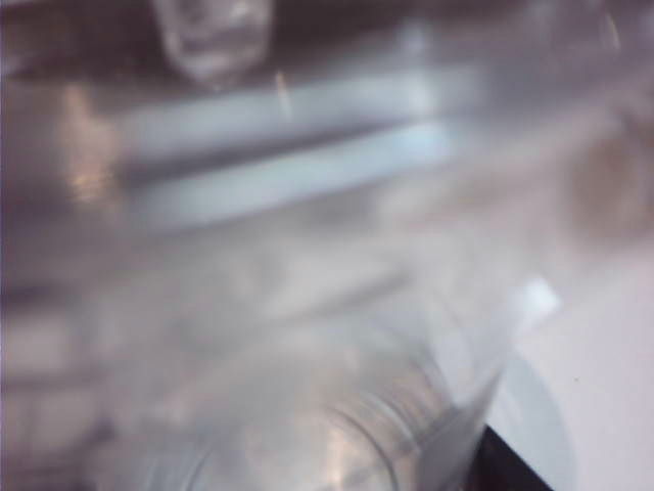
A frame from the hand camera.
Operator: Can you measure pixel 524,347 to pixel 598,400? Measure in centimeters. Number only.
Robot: 2.5
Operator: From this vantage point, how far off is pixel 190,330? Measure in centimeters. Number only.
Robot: 16.8
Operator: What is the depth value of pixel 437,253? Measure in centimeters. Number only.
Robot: 19.6
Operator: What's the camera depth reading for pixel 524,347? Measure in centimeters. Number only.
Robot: 15.3
